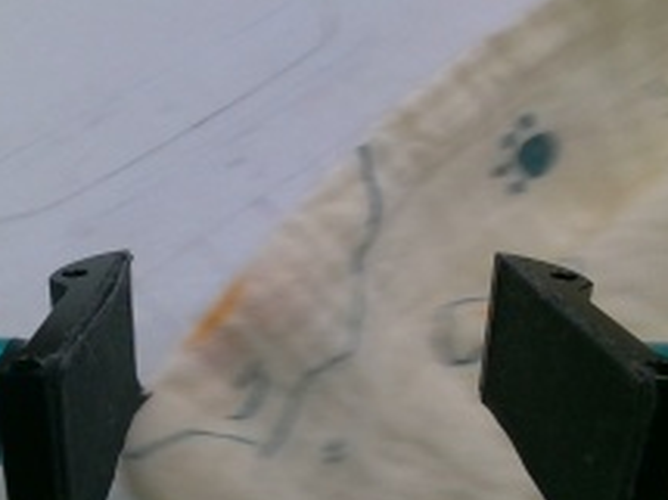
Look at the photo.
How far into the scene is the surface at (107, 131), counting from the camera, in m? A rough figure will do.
0.18 metres.
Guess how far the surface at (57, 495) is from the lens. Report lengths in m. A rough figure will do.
0.07 metres.
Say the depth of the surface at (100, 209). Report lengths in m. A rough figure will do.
0.16 metres.
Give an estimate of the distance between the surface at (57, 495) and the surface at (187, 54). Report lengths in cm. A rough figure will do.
17 centimetres.
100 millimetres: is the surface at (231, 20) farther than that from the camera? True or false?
True.
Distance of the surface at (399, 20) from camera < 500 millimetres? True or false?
True.
